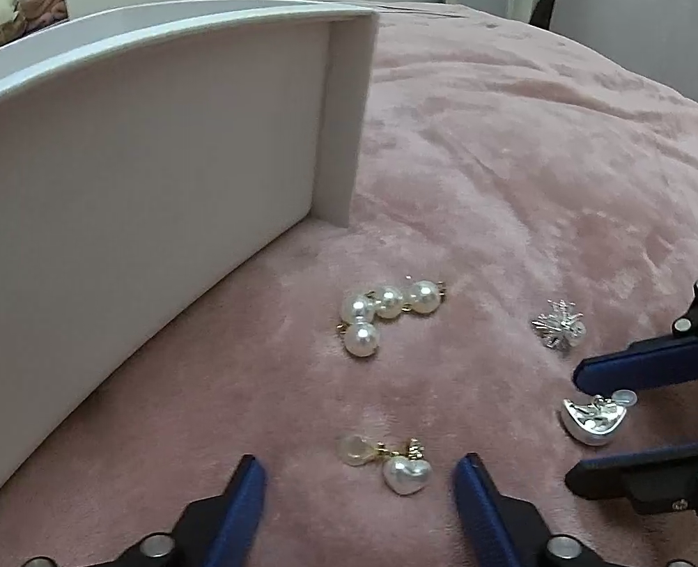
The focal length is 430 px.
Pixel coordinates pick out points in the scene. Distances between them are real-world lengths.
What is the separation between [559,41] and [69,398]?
69.3 cm

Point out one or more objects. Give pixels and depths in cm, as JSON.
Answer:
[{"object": "heart-shaped pearl earring", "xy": [393, 467], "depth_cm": 10.7}, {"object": "pink plush blanket", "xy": [526, 171], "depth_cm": 23.0}]

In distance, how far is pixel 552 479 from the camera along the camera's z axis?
0.11 metres

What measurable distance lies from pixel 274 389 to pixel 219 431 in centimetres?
2.1

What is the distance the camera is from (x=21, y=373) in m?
0.09

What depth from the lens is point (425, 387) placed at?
0.13 m

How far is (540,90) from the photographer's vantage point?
33.5 cm

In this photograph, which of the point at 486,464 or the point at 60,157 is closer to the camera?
the point at 60,157

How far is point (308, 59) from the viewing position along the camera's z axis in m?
0.13

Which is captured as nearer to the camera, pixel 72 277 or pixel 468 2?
pixel 72 277

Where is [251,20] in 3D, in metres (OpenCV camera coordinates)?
(-0.025, -0.069, 0.094)

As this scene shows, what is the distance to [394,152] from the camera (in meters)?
0.23

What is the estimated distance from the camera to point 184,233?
12.6 cm

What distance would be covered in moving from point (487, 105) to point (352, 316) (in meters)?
0.24

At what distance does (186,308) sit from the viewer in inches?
5.79

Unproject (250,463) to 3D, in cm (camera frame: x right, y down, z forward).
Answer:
(-2.6, 4.5, 10.0)

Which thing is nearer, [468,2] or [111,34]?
[111,34]

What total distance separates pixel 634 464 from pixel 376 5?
0.74 meters
